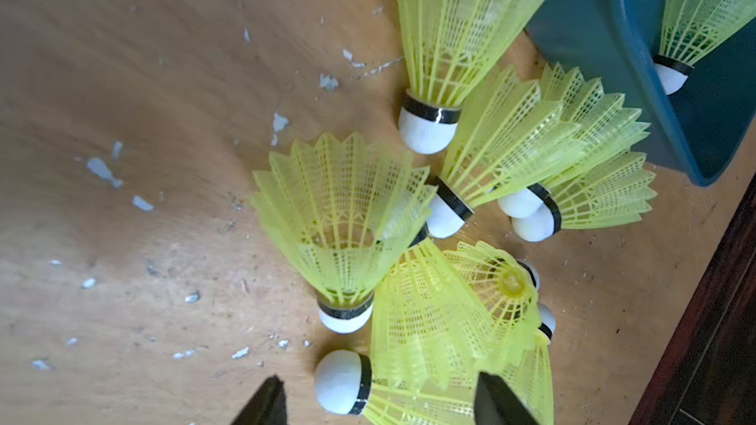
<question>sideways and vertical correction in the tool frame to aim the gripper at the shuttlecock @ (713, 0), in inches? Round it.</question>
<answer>9 in right and 3 in up</answer>
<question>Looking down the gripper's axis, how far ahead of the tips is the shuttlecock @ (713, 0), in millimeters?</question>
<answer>204 mm</answer>
